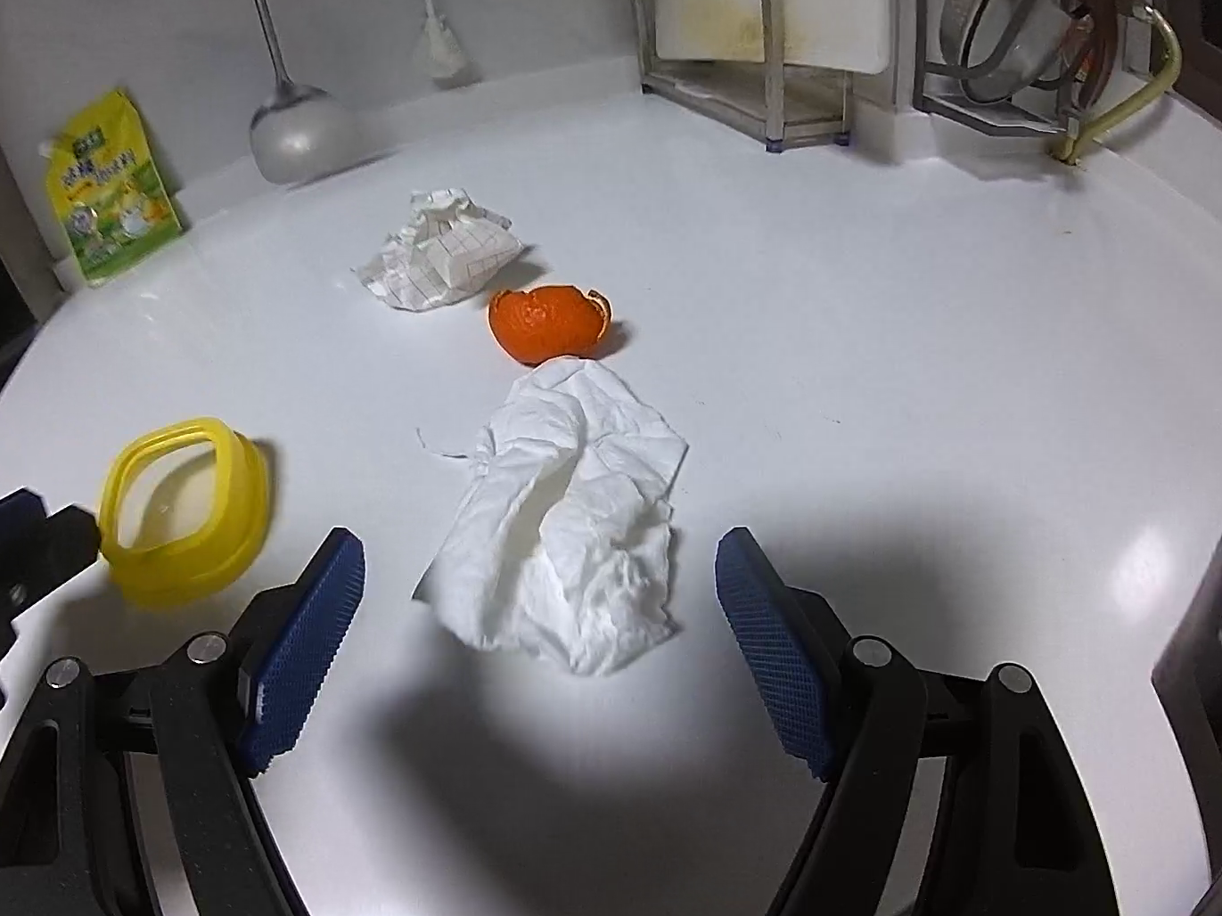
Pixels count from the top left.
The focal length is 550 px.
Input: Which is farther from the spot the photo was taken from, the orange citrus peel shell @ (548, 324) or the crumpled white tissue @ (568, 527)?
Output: the orange citrus peel shell
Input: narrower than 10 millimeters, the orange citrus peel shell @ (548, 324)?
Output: no
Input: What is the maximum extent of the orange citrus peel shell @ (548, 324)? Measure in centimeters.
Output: 4.4 centimeters
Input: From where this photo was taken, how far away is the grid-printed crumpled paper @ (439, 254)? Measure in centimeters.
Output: 21.8 centimeters
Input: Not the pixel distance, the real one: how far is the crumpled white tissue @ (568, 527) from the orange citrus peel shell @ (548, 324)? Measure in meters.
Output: 0.081 meters
